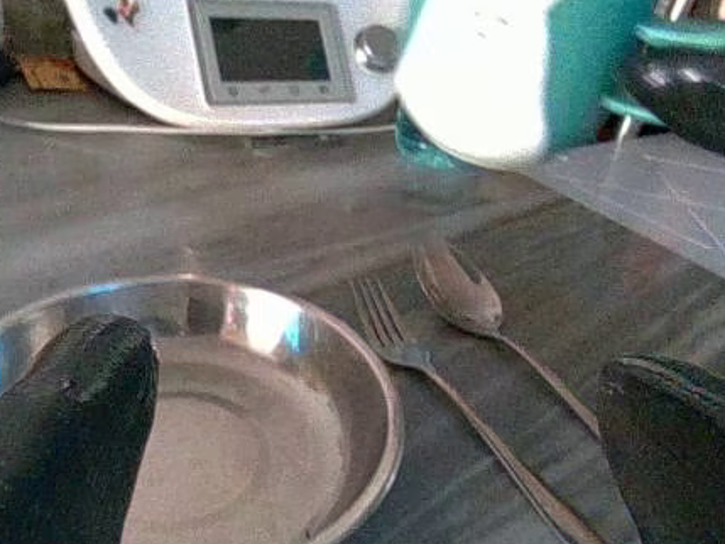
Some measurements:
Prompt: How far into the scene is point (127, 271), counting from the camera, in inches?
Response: ~13.6 in.

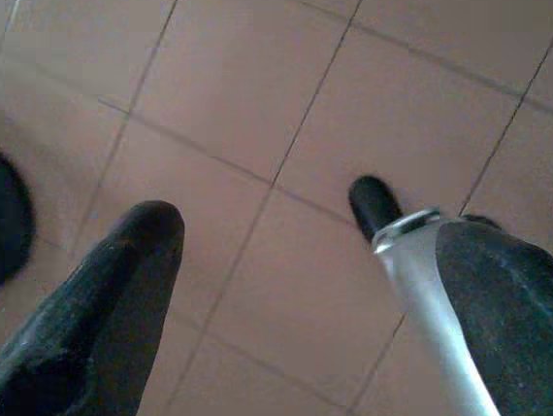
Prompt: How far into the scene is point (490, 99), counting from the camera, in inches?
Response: ~22.9 in.

